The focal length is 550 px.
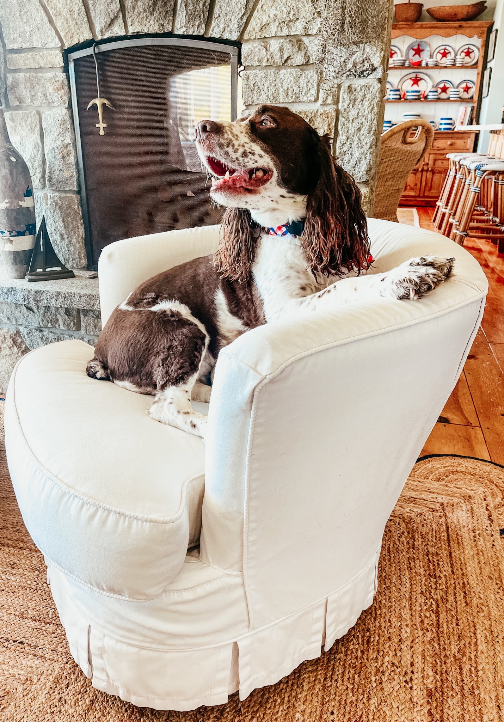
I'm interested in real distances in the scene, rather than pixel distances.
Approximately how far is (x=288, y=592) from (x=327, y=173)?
96 cm

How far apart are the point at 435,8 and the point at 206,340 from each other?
825 centimetres

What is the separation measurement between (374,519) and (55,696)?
75cm

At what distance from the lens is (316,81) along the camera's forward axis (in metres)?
2.23

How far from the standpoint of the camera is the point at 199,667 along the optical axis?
1.03 metres

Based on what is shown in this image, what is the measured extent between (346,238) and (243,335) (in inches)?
22.6

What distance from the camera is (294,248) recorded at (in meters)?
1.41

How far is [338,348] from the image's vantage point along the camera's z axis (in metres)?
0.86

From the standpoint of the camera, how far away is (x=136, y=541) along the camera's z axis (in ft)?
2.96

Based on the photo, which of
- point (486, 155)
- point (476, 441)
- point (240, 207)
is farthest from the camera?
point (486, 155)

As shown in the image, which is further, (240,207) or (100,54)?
(100,54)

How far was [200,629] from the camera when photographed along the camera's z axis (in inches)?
39.5

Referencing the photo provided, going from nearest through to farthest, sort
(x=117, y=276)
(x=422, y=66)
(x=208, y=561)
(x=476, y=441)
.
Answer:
(x=208, y=561)
(x=117, y=276)
(x=476, y=441)
(x=422, y=66)

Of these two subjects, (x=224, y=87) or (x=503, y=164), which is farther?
(x=503, y=164)

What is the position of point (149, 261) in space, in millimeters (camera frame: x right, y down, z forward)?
(-319, -308, 1704)

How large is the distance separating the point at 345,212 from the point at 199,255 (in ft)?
1.91

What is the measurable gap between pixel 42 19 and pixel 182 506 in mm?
2454

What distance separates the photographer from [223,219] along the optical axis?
59.7 inches

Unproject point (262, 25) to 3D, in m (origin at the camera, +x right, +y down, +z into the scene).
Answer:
(0.04, -1.36, 2.23)

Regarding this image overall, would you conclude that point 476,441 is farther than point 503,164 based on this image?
No

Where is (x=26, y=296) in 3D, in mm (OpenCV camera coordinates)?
(-1082, -309, 2631)

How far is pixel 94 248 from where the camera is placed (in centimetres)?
283

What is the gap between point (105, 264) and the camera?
1.69 m
